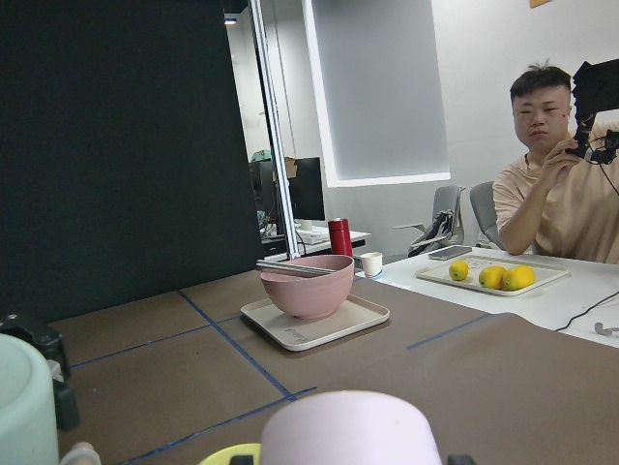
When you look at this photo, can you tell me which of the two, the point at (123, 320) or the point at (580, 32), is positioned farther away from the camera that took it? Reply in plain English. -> The more distant is the point at (580, 32).
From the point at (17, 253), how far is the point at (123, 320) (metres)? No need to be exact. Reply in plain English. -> I get 0.3 metres.
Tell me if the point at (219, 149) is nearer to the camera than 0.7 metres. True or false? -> false
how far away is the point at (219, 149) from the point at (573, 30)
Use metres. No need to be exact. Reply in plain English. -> It comes to 2.1 metres.
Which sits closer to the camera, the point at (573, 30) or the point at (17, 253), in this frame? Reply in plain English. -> It's the point at (17, 253).
